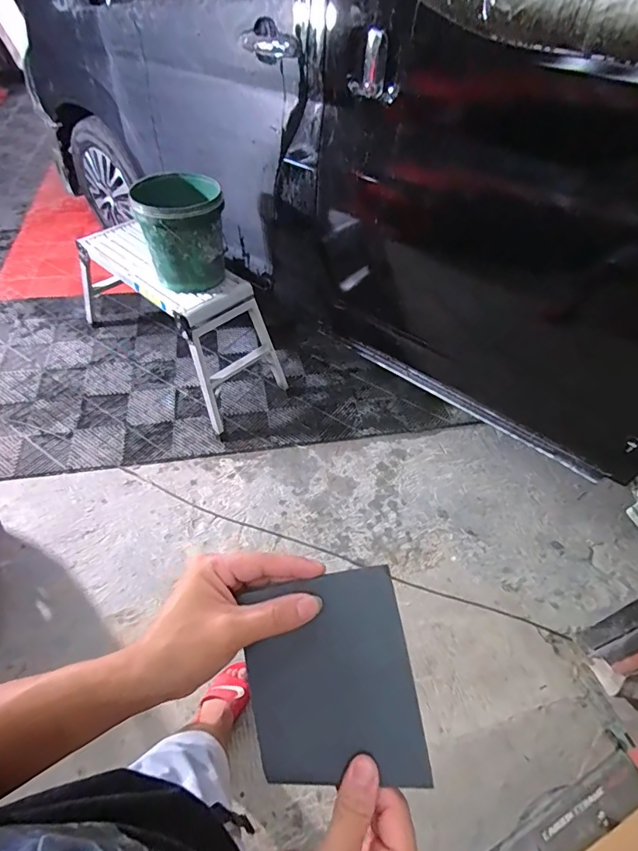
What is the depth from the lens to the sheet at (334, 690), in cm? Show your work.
Edge pixels: (358, 568), (397, 788)
Actual span across the view ~ 15.4 cm
Span in pixels = sqrt((397 - 358)**2 + (788 - 568)**2) = 223 px
Focal length ~ 460 px
Depth = focal length * actual span / span in pixels = 460 * 15.4 / 223 = 31.8 cm
